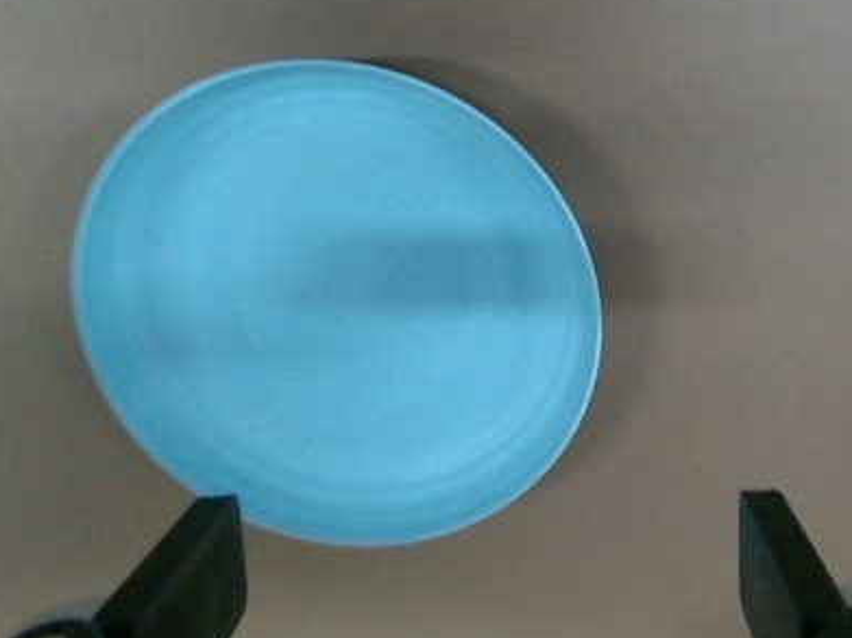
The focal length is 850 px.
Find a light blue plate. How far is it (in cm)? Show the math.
Pixel: (338, 312)
Endpoints: (97, 181), (578, 422)
Span in the image = √((578 - 97)² + (422 - 181)²) = 538 px
Real span ≈ 20.6 cm
Distance = focal length × real span / span in the image = 850 × 20.6 / 538 = 32.5 cm
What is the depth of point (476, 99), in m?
0.309
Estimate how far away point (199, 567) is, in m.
0.130
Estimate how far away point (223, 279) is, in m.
0.334
